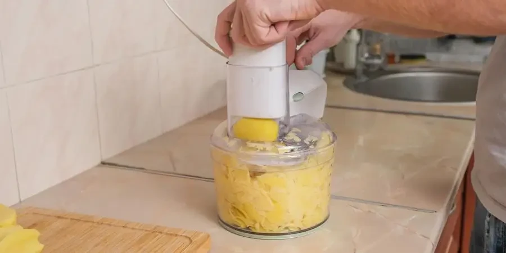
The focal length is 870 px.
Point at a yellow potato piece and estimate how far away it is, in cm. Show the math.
Location: (256, 129)
Opposite edges: (232, 128), (279, 130)
Size in the image = sqrt((279 - 232)**2 + (130 - 128)**2) = 47 px
Actual size ~ 6.6 cm
Depth = focal length * actual size / size in the image = 870 * 6.6 / 47 = 122.2 cm
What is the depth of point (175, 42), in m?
1.762
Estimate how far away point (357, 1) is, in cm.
113.6
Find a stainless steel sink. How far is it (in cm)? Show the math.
Location: (419, 85)
Opposite edges: (344, 84), (477, 86)
Size in the image = sqrt((477 - 344)**2 + (86 - 84)**2) = 133 px
Actual size ~ 37.0 cm
Depth = focal length * actual size / size in the image = 870 * 37.0 / 133 = 242.0 cm
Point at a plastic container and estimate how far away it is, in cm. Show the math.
Location: (274, 180)
Opposite edges: (217, 207), (333, 151)
Size in the image = sqrt((333 - 217)**2 + (207 - 151)**2) = 129 px
Actual size ~ 18.4 cm
Depth = focal length * actual size / size in the image = 870 * 18.4 / 129 = 124.1 cm
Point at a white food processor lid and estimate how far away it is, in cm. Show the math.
Location: (283, 148)
Opposite edges: (214, 147), (335, 138)
Size in the image = sqrt((335 - 214)**2 + (147 - 138)**2) = 121 px
Actual size ~ 17.4 cm
Depth = focal length * actual size / size in the image = 870 * 17.4 / 121 = 125.1 cm
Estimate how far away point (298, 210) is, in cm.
123.6
